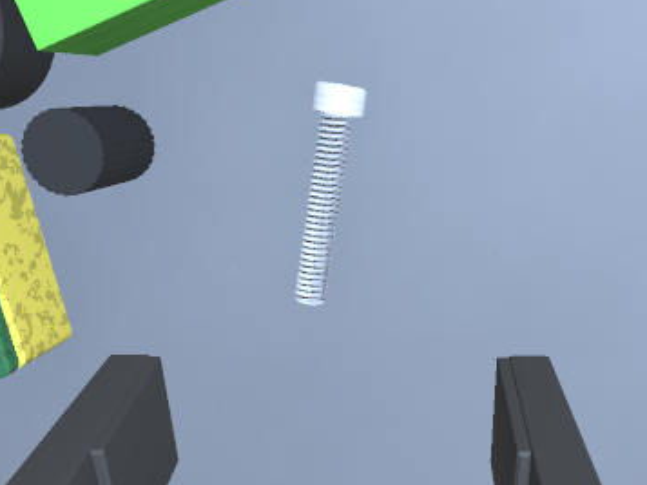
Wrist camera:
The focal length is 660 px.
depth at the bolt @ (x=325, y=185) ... 0.195 m
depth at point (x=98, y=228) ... 0.228 m
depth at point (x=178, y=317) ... 0.229 m
